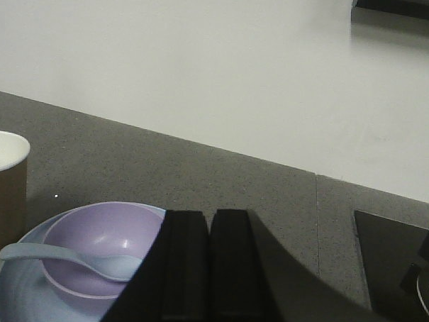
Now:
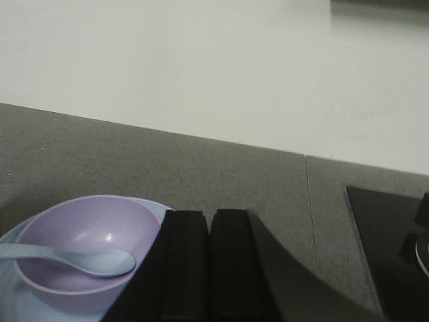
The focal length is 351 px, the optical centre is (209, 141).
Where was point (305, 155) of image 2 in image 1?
[315, 174]
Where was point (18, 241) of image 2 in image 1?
[44, 241]
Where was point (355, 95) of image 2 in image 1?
[370, 121]
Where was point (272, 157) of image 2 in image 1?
[283, 174]
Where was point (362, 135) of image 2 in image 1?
[374, 160]
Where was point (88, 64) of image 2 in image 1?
[112, 68]
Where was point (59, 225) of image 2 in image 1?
[80, 228]
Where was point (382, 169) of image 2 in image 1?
[391, 196]
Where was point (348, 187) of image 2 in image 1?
[356, 211]
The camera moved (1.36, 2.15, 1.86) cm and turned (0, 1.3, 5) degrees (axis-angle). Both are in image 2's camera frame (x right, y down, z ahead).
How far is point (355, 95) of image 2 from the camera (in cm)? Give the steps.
In image 1: (370, 121)
Lens distortion: small
With the camera's turn undone = (370, 121) rotated by (0, -1.3, -5) degrees = (358, 108)
Parallax in y = 108 - 95 = 13 px
Pixels from centre = 108 - 141 = -33 px
Depth = (focal length * move down - pixels from centre * move ahead) / parallax = (351 * 2.15 - (-33) * 1.86) / 13 = (754.65 - (-61.38)) / 13 = 816.03 / 13 = 62.8 cm
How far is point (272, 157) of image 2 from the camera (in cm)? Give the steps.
In image 1: (283, 174)
Lens distortion: small
With the camera's turn undone = (283, 174) rotated by (0, -1.3, -5) degrees = (277, 168)
Parallax in y = 168 - 157 = 11 px
Pixels from centre = 168 - 141 = 27 px
Depth = (focal length * move down - pixels from centre * move ahead) / parallax = (351 * 2.15 - 27 * 1.86) / 11 = (754.65 - 50.22) / 11 = 704.43 / 11 = 64.0 cm
